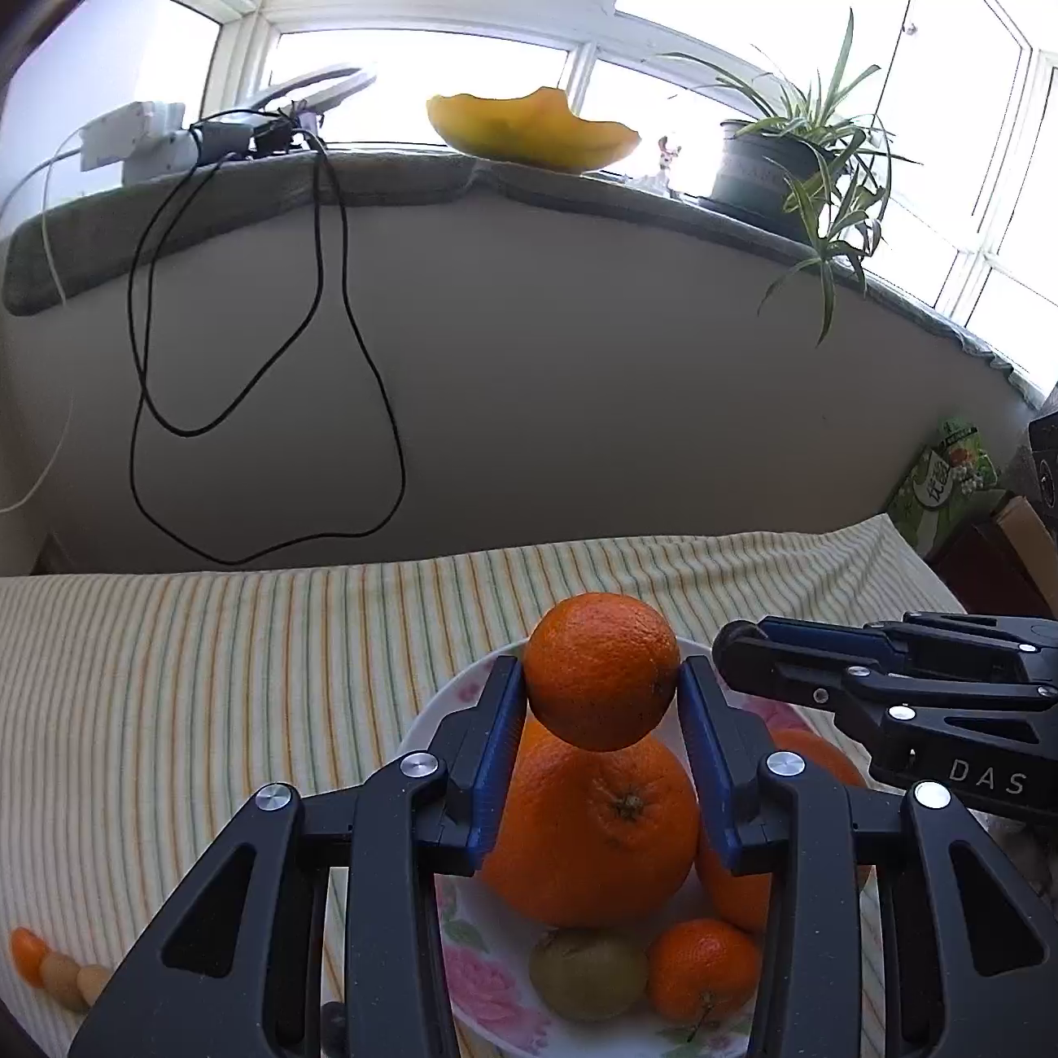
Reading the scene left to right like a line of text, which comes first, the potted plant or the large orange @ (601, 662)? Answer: The large orange.
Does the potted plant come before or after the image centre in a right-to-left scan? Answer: Before.
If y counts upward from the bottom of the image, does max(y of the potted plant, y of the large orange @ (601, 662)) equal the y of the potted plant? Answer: Yes.
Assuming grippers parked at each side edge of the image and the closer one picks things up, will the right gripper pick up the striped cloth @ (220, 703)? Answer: No.
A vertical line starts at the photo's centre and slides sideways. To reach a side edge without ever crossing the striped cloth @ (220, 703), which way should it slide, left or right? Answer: Right.
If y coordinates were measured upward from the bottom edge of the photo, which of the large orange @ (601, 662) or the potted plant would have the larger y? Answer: The potted plant.
